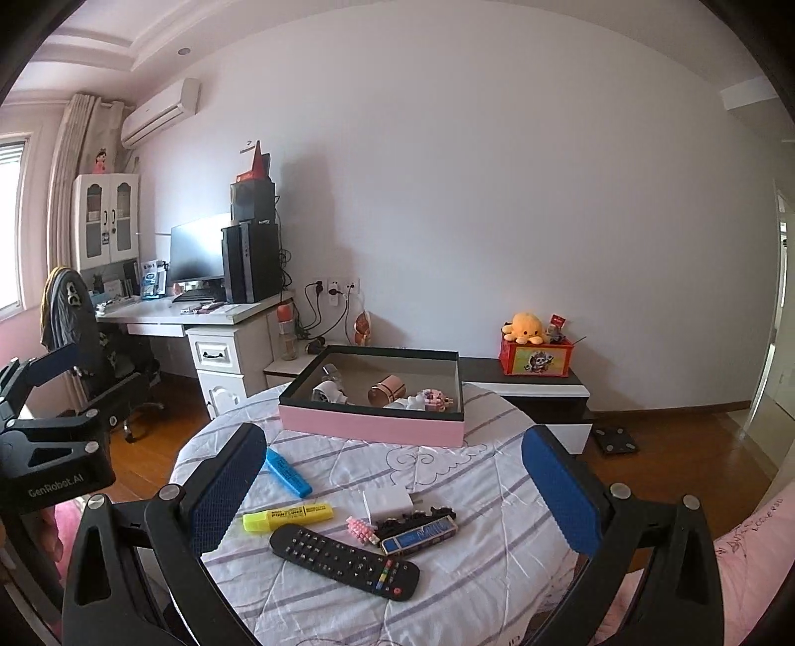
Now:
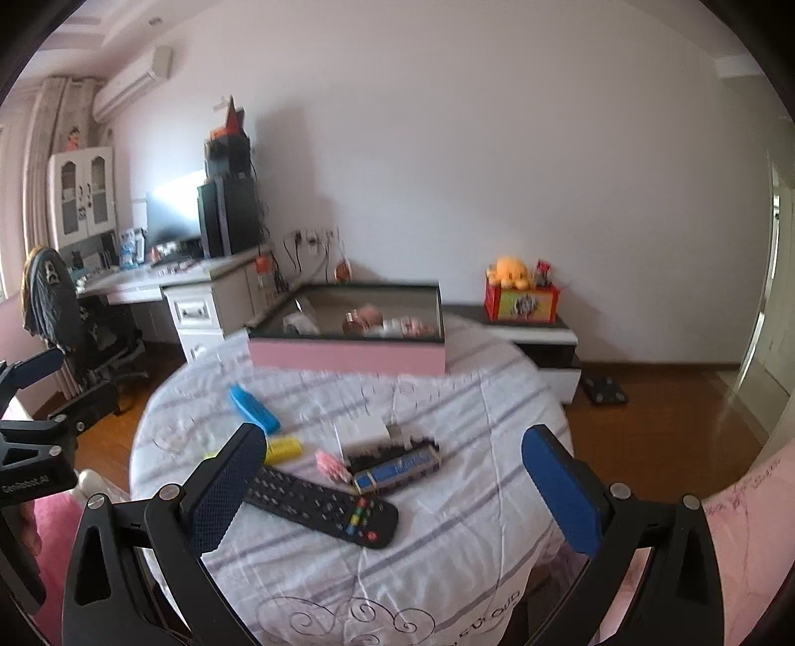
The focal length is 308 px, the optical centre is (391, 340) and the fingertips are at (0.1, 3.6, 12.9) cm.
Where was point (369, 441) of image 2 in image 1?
[394, 508]
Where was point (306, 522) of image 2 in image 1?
[339, 578]
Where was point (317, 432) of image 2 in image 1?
[346, 498]
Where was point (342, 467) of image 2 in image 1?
[371, 532]
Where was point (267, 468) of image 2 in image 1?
[303, 530]
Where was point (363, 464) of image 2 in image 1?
[389, 530]
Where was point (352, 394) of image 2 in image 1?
[378, 463]
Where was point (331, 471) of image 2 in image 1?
[361, 535]
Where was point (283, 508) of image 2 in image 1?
[319, 565]
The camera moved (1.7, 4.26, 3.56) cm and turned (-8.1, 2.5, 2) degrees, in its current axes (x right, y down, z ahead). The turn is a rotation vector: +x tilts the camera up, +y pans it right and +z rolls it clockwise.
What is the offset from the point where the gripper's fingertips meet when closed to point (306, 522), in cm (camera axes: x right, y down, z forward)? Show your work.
In image 1: (339, 578)
Lens distortion: too large to triangulate
Depth by eye ~ 20.2 cm
Right of the camera ~ -6.6 cm
Down from the camera ~ 14.2 cm
Offset = (right, down, depth) - fingertips = (-6.6, 14.2, 20.2) - (0.1, 3.6, 12.9) = (-6.7, 10.6, 7.3) cm
Would closing now pinch that exact spot? no
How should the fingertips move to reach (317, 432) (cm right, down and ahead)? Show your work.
In image 1: (346, 498)
Lens distortion: large, but it mostly cancels out here
With the camera's turn undone = (346, 498) rotated by (8.1, -2.5, -2) degrees = (340, 449)
Disparity in x = 340 - 317 = 23 px
Pixels from centre = 340 - 391 = -51 px
Depth = (focal length * move right - pixels from centre * move ahead) / disparity = (308 * 1.7 - (-51) * 3.56) / 23 = (523.6 - (-181.56)) / 23 = 705.16 / 23 = 30.7 cm
Right of the camera ~ -7.8 cm
Down from the camera ~ 9.7 cm
Offset = (right, down, depth) - fingertips = (-7.8, 9.7, 30.7) - (0.1, 3.6, 12.9) = (-7.9, 6.1, 17.8) cm
Would closing now pinch that exact spot? no
